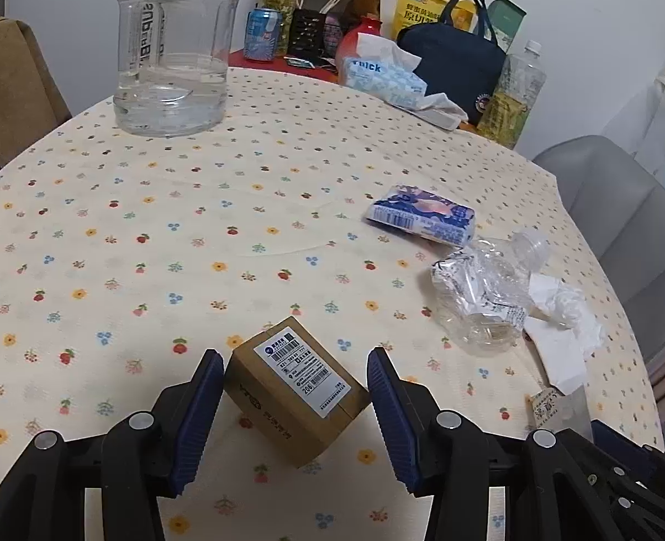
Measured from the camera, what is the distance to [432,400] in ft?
0.294

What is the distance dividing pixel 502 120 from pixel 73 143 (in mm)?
677

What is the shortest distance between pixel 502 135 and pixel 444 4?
1.194ft

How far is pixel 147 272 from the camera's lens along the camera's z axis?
167mm

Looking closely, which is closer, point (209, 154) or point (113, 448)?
point (113, 448)

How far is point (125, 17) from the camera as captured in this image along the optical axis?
19.1 cm

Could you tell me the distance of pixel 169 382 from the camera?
13.0cm

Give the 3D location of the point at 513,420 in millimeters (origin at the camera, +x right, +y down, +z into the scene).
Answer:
(108, 86, 164)

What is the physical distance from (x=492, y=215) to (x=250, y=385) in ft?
1.027

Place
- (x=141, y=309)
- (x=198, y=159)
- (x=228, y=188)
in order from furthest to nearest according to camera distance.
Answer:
(x=198, y=159)
(x=228, y=188)
(x=141, y=309)

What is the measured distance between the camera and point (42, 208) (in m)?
0.172

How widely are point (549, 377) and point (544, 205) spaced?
0.333 metres

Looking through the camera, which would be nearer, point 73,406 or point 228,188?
point 73,406

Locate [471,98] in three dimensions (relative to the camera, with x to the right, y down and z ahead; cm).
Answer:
(29.5, -34.9, 59.5)

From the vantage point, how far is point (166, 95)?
0.253 m

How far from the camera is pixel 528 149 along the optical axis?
986mm

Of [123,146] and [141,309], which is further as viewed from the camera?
[123,146]

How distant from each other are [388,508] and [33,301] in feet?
0.659

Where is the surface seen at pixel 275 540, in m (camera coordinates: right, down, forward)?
(-0.018, 0.101, 0.097)

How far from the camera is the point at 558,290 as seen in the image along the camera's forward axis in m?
0.238

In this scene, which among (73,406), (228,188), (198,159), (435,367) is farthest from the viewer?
(198,159)

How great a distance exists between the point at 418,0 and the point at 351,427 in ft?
2.847

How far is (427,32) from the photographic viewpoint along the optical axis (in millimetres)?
539
